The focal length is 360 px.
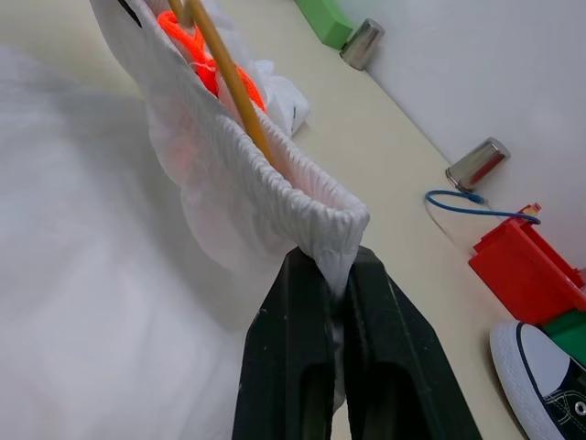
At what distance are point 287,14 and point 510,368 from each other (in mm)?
671

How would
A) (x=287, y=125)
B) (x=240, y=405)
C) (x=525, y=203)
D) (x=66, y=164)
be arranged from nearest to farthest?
1. (x=240, y=405)
2. (x=66, y=164)
3. (x=287, y=125)
4. (x=525, y=203)

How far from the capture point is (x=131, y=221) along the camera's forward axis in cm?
23.6

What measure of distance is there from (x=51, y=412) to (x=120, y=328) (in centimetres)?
4.6

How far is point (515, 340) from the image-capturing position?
0.327m

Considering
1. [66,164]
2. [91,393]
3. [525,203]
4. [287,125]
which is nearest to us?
[91,393]

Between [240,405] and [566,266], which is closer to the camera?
[240,405]

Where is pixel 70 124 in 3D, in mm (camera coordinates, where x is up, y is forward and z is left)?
(70, 261, 162)

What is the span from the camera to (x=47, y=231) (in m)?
0.205

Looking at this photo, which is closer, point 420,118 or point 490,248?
point 490,248

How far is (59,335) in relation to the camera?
0.580 feet

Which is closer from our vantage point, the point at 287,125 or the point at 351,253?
the point at 351,253

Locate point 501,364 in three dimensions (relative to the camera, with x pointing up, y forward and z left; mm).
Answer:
(-133, 325, -194)

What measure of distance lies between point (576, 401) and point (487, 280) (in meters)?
0.156

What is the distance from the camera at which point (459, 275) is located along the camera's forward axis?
41.9 cm

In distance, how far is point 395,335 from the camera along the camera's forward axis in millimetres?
61

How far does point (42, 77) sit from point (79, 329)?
20.7cm

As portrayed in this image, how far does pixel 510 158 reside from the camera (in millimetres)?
566

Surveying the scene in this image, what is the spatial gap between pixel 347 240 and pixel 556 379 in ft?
1.164

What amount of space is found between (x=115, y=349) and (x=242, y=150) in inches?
5.93

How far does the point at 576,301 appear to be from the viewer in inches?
14.64

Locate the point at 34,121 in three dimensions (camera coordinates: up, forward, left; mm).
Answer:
(68, 247, 178)

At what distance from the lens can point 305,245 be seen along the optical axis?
2.90 inches
